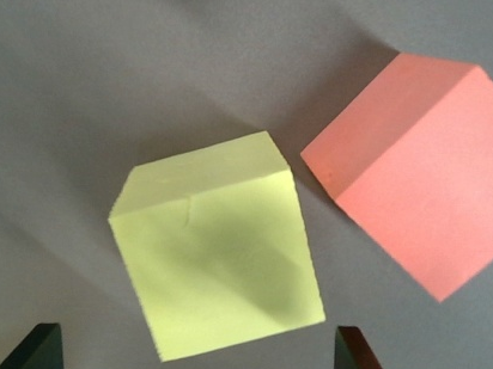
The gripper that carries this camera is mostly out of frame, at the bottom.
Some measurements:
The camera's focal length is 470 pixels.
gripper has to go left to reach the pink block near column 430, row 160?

No.

